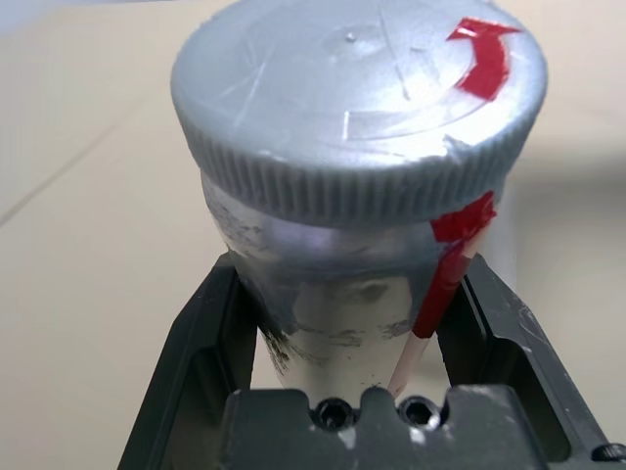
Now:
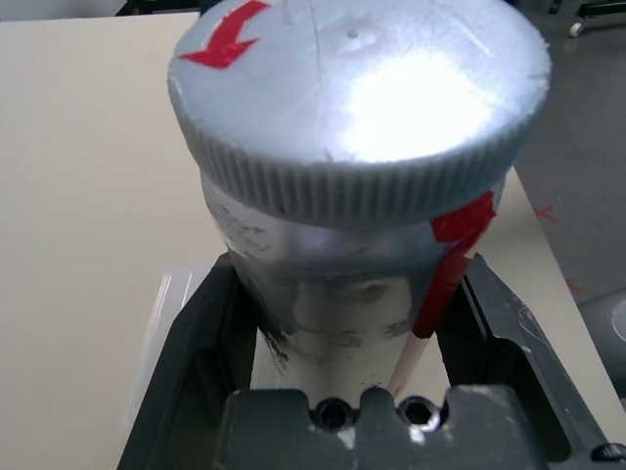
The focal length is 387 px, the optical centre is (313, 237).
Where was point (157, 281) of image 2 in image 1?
hidden
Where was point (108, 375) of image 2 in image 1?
hidden
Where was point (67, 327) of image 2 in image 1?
hidden
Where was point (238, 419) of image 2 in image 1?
on the gripper
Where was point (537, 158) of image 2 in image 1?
out of view
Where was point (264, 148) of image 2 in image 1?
moved
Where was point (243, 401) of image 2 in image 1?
on the gripper
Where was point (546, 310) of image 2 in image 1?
out of view
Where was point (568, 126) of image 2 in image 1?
out of view
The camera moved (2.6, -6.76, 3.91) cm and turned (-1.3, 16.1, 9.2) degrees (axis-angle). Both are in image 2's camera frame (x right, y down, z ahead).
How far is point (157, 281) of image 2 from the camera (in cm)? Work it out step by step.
Match in image 1: hidden, so can't triangulate
Estimated depth ≈ 26.7 cm
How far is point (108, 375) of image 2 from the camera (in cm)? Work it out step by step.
Match in image 1: hidden, so can't triangulate
Estimated depth ≈ 22.5 cm
